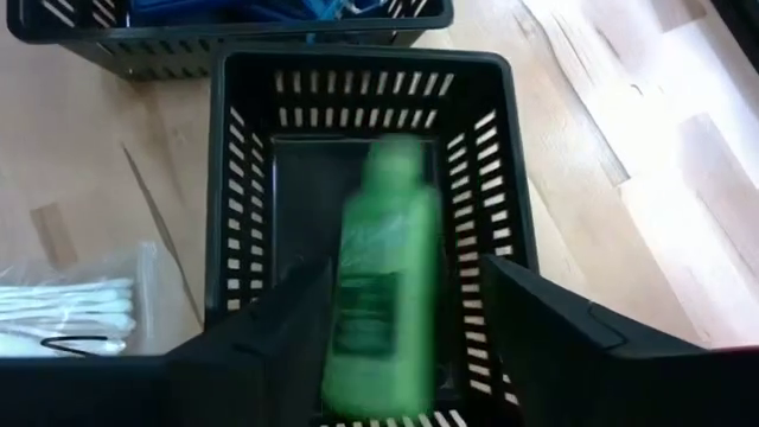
Can you confirm the jaws are lined up with the black basket at (362, 83) to within 0.024 m? (Y/N)
N
How much space is there between your fingertips and the green bottle at (382, 285)? Tell me briefly.
Looks like 0.031 m.
how far in front of the tool tip is the black basket at (362, 83), along the approach
Tell me briefly.
The black basket at (362, 83): 0.067 m.
